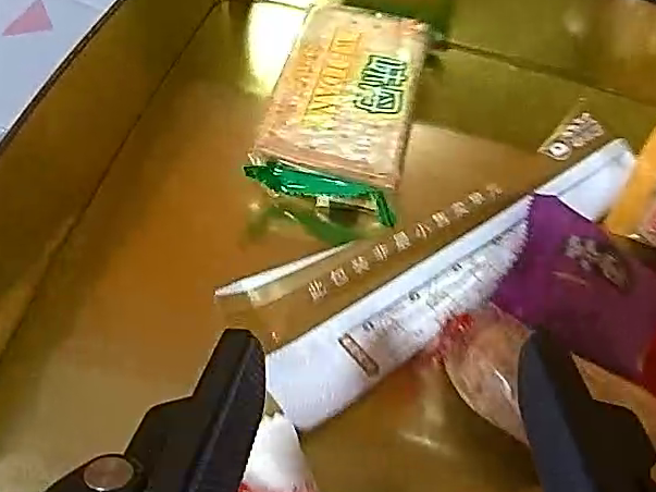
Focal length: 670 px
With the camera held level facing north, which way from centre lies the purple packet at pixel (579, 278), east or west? East.
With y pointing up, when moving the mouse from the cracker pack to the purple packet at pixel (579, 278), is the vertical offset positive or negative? Negative.
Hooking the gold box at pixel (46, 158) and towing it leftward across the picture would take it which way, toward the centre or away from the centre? Away from the centre.
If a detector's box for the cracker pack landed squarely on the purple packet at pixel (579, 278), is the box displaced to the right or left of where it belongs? Right.
